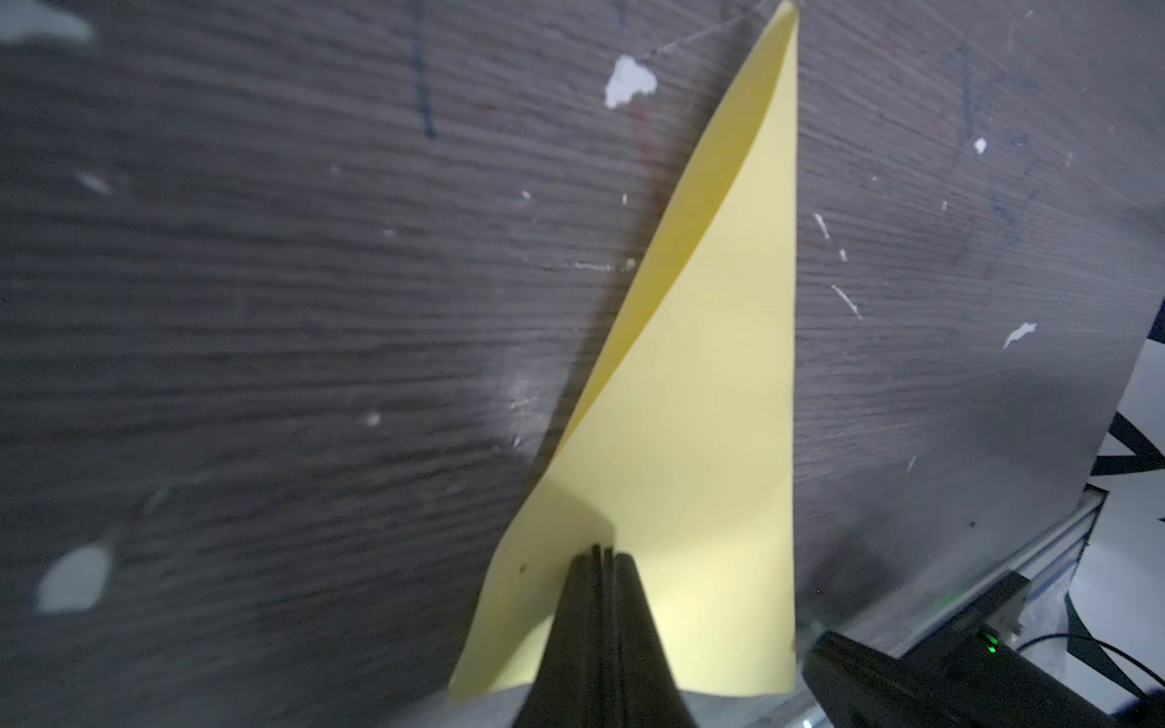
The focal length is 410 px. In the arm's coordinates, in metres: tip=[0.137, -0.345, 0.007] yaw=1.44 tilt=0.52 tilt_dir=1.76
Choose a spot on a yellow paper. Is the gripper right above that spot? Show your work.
Yellow paper: pixel (665, 481)
Going straight down, the gripper lands at: (587, 584)
Offset right in the picture: about 0.016 m
Offset up in the picture: about 0.024 m
Picture right, in the arm's axes = (cos(yaw), sin(yaw)) = (cos(1.44), sin(1.44)) = (0.130, 0.991)
Picture up, in the arm's axes = (-sin(yaw), cos(yaw)) = (-0.991, 0.130)
Move = offset right * picture right + offset up * picture up = 0.016 * (0.130, 0.991) + 0.024 * (-0.991, 0.130) = (-0.022, 0.019) m
Target = tip + move = (0.137, -0.345) + (-0.022, 0.019) = (0.115, -0.326) m
Length of the move = sqrt((-0.022)^2 + 0.019^2) = 0.029 m
Lined up (within 0.02 m)? 0.029 >= 0.02, so no
